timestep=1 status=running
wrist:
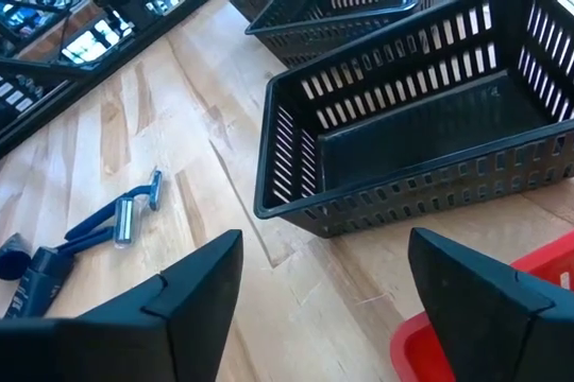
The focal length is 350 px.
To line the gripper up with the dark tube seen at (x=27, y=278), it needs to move 24 centimetres to the left.
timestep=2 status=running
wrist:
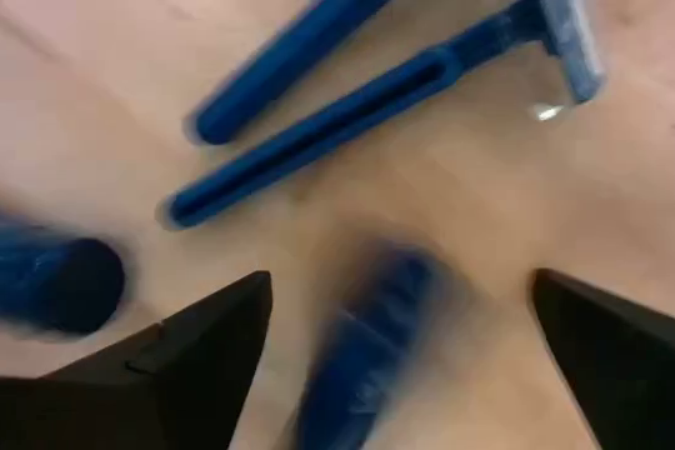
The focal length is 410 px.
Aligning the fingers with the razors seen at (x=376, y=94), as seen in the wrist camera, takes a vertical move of 5 centimetres up.
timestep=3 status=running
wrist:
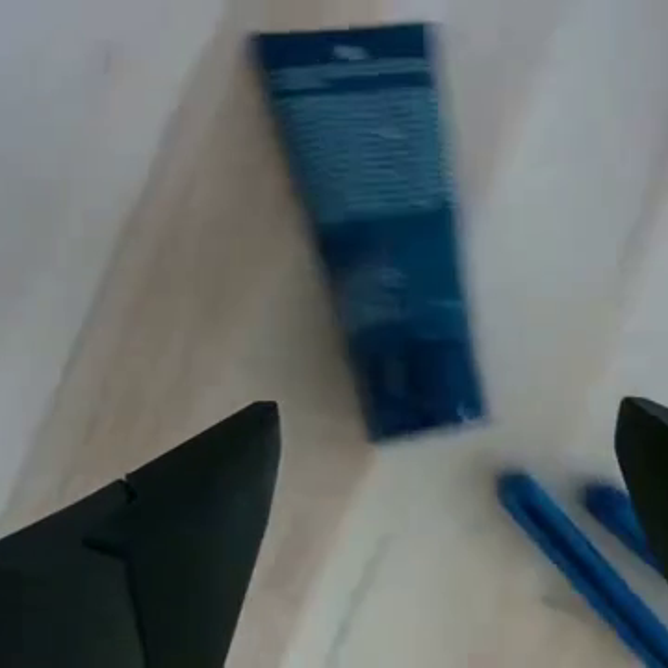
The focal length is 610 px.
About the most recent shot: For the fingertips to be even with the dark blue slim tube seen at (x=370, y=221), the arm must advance 4 centimetres.
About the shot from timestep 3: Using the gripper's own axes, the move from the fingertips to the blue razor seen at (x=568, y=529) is 3 centimetres to the right, 4 centimetres down and 3 centimetres forward.
